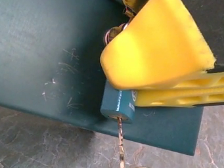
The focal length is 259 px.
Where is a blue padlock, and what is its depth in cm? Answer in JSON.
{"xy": [116, 105], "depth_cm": 10.0}
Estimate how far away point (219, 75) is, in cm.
8.7
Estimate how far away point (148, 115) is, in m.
0.14
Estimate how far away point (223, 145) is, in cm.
39.1
